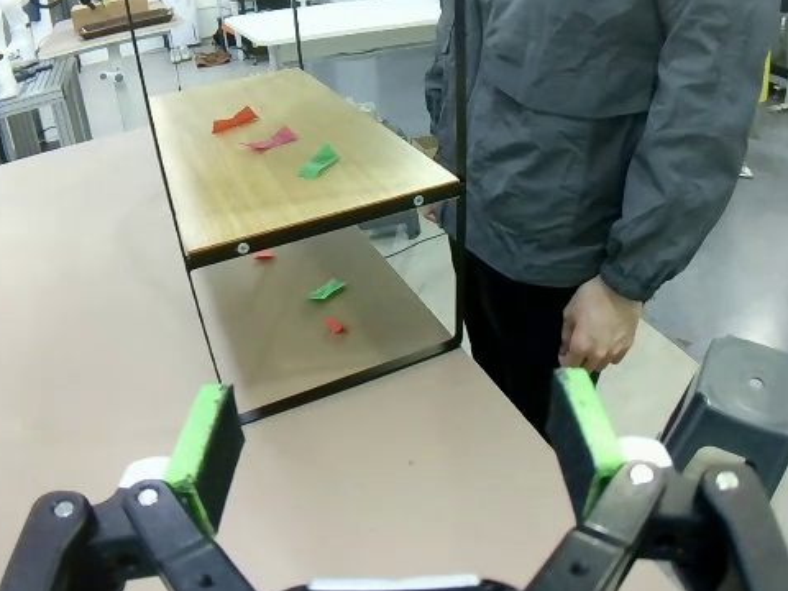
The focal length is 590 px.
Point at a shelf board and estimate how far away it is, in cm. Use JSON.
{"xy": [235, 197], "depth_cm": 43.4}
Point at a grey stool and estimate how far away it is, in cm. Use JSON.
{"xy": [742, 407], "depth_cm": 90.4}
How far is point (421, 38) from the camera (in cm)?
192.9
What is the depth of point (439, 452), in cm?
41.4
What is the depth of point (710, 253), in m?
2.018
